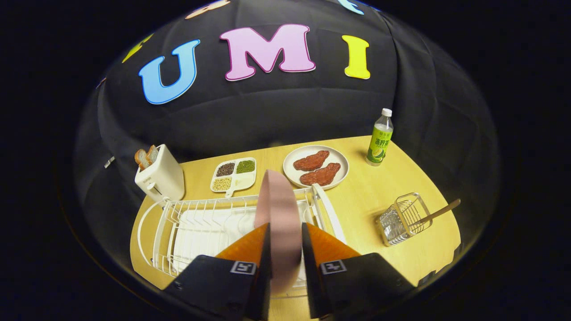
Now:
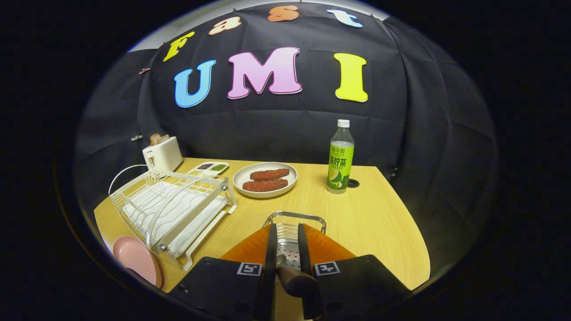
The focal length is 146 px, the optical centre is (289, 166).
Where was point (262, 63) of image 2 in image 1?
[268, 39]
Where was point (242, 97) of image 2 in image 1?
[247, 77]
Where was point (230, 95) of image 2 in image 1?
[229, 77]
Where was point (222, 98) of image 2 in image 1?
[217, 82]
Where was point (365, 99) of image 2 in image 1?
[368, 76]
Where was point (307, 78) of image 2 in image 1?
[319, 56]
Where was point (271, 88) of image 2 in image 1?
[282, 66]
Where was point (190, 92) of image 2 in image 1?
[166, 84]
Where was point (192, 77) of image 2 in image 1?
[165, 65]
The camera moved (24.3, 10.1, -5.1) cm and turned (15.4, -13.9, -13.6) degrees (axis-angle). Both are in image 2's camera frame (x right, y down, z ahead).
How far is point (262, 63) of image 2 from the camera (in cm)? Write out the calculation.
Same point in image 1: (268, 39)
Lens distortion: too large to triangulate
Estimated depth: about 48.6 cm
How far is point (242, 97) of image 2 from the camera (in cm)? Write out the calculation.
Same point in image 1: (247, 77)
Lens distortion: too large to triangulate
Estimated depth: about 56.2 cm
